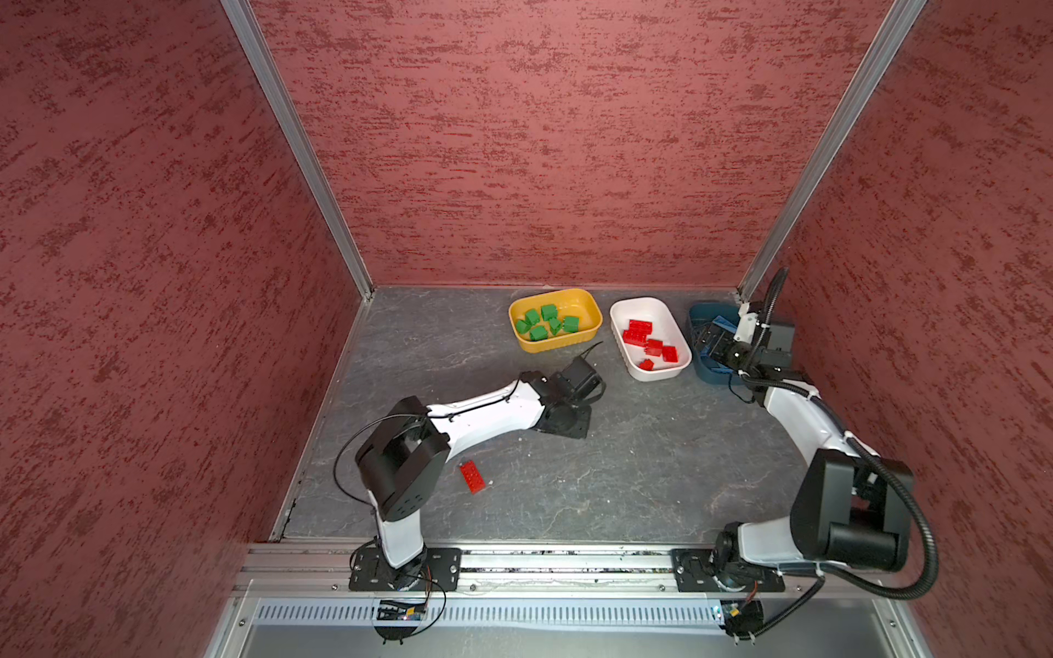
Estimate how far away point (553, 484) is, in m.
0.865
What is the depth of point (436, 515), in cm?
82.7
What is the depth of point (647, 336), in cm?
110.4
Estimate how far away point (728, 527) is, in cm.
70.3
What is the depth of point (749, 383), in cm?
66.1
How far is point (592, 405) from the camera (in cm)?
99.1
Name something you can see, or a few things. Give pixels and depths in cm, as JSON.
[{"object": "red lego brick long", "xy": [475, 481], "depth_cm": 85.3}]
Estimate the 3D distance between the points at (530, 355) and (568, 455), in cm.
28.3
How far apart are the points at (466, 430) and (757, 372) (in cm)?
48.7
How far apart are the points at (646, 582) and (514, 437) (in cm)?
39.2
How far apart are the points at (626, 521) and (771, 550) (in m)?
0.303
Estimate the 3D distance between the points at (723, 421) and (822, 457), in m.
0.524
